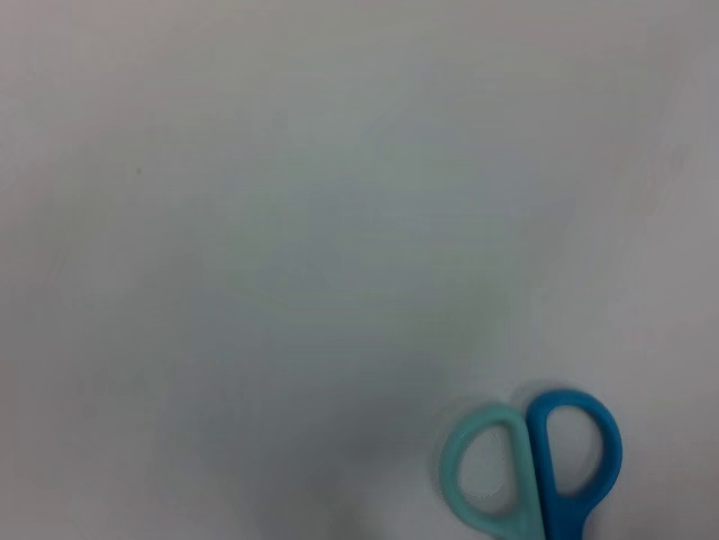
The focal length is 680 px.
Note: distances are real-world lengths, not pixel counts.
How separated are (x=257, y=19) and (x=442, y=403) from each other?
11.4 centimetres

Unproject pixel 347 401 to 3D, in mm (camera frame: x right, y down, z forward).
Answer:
(-5, 35, 185)

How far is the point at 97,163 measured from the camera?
6.81 inches

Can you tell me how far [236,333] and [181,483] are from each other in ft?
0.135

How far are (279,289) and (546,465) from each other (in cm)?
8.7

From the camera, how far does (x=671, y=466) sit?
20.0 centimetres

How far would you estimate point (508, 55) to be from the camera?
0.619 ft

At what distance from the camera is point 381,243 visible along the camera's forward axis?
0.606ft

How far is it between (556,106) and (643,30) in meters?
0.033

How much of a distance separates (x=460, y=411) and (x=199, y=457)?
0.234ft

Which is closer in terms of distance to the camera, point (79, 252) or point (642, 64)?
point (79, 252)

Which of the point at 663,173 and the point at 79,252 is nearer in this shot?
the point at 79,252

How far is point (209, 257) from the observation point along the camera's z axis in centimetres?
17.8

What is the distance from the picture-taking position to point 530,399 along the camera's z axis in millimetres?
193

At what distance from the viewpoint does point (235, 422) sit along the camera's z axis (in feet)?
0.591

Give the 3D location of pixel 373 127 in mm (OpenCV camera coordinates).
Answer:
(2, -39, 183)

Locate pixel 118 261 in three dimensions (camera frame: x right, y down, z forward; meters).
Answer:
(-0.063, -0.002, 0.174)

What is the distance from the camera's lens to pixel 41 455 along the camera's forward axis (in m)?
0.173

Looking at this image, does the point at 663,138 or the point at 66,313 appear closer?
the point at 66,313

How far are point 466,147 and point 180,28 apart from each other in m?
0.081

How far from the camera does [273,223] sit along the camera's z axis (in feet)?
0.591
